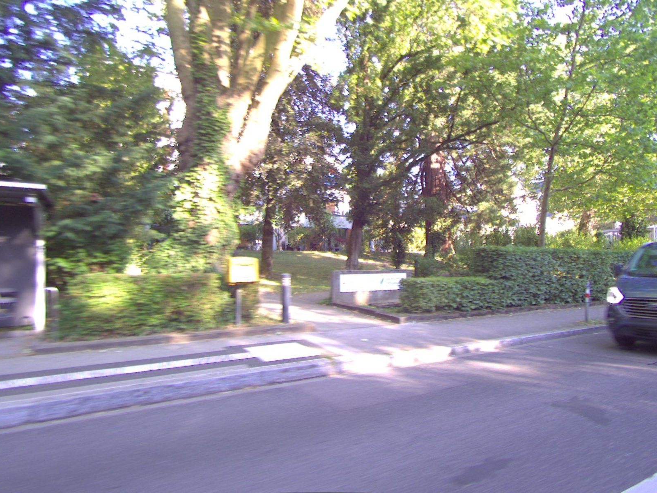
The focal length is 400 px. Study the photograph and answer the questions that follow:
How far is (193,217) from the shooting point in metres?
8.38

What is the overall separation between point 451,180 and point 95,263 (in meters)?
27.3

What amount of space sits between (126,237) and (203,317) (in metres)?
2.22

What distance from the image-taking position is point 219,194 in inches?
334

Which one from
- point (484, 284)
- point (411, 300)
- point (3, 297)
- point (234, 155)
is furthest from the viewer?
point (484, 284)

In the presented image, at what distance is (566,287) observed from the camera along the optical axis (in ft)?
41.5

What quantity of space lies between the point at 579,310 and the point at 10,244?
1349 centimetres

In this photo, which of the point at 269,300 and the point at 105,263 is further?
the point at 269,300

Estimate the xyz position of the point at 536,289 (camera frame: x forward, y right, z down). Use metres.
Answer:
(11.74, 6.03, 1.18)

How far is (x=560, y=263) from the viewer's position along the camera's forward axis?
1227 cm

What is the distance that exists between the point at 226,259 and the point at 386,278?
6.76 meters

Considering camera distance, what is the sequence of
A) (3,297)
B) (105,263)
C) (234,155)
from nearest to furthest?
(3,297) → (105,263) → (234,155)

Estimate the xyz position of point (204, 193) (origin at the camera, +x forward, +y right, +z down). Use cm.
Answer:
(832, -254, -104)

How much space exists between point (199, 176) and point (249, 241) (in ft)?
74.2

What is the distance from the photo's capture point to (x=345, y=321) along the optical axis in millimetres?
8980

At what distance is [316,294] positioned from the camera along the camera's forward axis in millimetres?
13688

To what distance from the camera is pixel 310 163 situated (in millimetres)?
16452

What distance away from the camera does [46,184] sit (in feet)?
22.2

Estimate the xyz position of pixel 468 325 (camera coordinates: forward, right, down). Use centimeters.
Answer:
(874, 304, 165)

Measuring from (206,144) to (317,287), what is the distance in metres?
8.07

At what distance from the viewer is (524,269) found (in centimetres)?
1150

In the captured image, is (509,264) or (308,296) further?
(308,296)

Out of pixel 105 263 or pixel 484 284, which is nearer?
pixel 105 263
